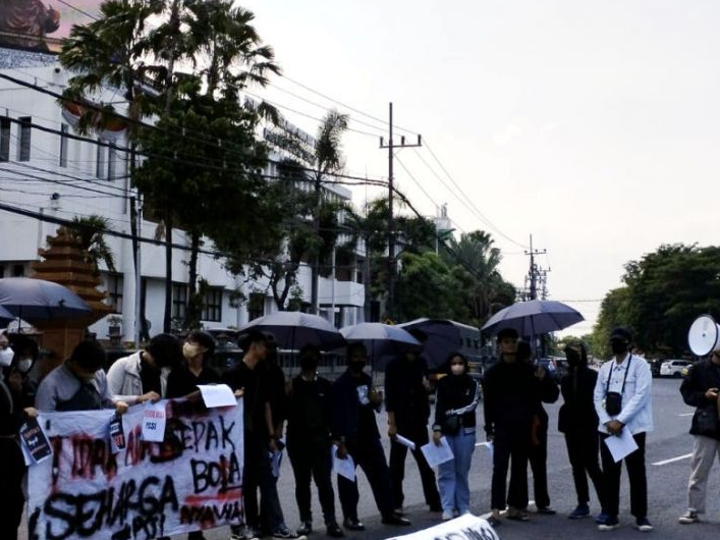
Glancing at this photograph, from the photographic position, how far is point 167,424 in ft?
27.4

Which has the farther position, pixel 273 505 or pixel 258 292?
pixel 258 292

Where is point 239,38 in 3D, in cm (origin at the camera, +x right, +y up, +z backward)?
(-332, 639, -2855)

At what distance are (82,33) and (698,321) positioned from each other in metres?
23.2

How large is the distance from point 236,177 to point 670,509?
60.6ft

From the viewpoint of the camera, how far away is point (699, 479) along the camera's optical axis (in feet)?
33.4

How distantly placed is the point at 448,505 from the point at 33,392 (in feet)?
13.6

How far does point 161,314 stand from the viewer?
1709 inches

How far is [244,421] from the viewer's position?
29.7 ft

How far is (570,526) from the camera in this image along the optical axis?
9.94m

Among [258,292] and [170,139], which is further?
[258,292]

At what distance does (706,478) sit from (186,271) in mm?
35551

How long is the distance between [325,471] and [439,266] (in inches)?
2464

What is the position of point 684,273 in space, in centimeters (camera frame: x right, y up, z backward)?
(2501, -28, -8003)

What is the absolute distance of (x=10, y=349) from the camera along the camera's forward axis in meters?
7.24

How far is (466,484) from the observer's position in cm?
1003

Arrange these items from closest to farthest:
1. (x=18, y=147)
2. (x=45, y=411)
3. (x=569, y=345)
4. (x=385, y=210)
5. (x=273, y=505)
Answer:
1. (x=45, y=411)
2. (x=273, y=505)
3. (x=569, y=345)
4. (x=18, y=147)
5. (x=385, y=210)

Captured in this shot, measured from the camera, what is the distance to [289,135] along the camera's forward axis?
39598 mm

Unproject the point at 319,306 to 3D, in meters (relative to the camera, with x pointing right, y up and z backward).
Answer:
(-2.35, -2.08, -59.49)

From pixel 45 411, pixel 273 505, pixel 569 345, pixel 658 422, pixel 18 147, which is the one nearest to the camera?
pixel 45 411

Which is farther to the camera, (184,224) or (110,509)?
(184,224)

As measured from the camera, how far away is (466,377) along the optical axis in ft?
33.7

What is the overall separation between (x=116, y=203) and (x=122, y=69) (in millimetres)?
11440
